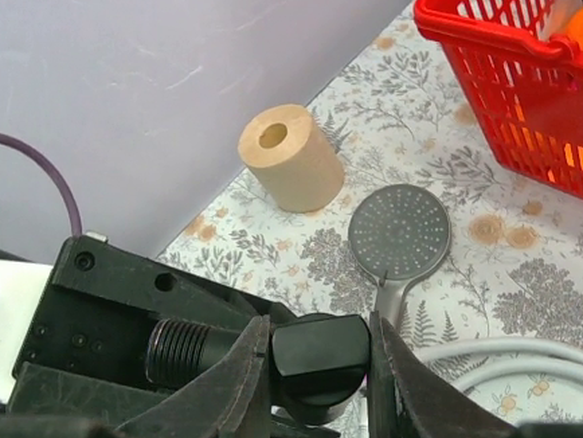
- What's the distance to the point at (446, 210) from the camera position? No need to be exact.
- Somewhere near 62 centimetres.
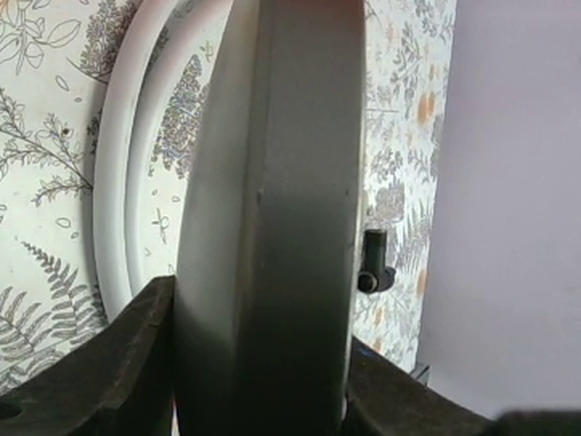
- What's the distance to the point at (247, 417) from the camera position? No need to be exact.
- Somewhere near 7 centimetres.
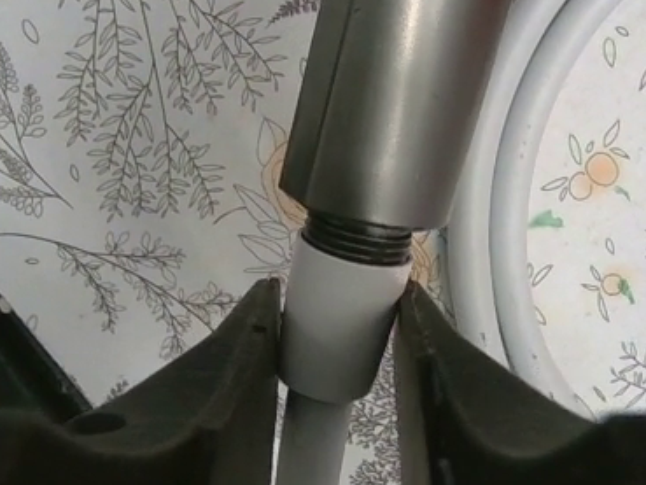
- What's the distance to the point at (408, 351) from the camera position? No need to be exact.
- Somewhere near 11 centimetres.
